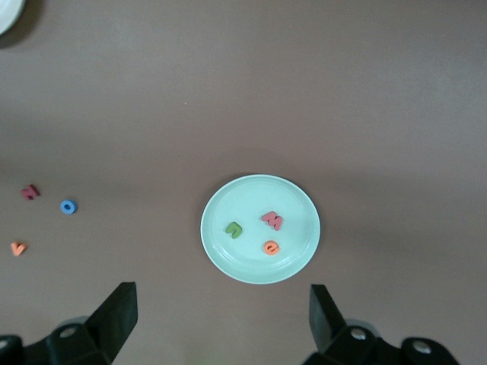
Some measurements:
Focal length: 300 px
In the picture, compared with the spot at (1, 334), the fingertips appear higher.
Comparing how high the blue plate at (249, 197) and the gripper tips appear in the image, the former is higher.
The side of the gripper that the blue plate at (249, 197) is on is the right.
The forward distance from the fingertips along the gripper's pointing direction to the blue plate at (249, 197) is 33.3 cm.
